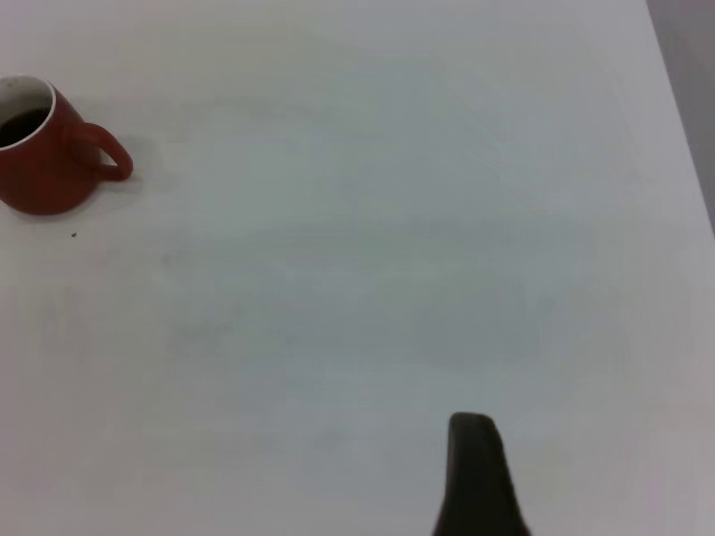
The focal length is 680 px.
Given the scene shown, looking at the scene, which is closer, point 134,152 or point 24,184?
point 24,184

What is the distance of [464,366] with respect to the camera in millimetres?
498

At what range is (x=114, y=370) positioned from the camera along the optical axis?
1.662 feet

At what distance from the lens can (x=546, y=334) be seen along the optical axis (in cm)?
50.7

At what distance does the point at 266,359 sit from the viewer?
50.6cm

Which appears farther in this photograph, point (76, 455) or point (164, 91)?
point (164, 91)

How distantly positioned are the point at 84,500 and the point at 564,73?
0.533 meters

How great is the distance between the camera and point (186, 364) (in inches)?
19.94

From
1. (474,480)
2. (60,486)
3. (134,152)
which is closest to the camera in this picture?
(474,480)

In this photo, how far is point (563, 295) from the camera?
1.714 feet

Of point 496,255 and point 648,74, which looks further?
point 648,74

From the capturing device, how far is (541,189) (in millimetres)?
569

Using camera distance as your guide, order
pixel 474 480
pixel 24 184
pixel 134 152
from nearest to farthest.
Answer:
pixel 474 480 → pixel 24 184 → pixel 134 152

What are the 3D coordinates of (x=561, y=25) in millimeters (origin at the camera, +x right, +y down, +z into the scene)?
(202, -240, 659)

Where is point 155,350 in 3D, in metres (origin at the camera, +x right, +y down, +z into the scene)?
(-0.147, 0.057, 0.513)

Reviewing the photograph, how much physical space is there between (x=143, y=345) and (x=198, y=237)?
3.94 inches

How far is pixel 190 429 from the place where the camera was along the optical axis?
0.483 m

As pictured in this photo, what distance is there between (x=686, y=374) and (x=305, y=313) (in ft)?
0.917

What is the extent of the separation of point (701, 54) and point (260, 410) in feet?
2.190

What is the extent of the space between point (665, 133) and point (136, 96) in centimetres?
47.4

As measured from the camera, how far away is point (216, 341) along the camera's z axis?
0.515m

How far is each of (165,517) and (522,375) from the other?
0.868 ft

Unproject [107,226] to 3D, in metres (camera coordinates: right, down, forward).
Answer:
(-0.202, -0.040, 0.567)
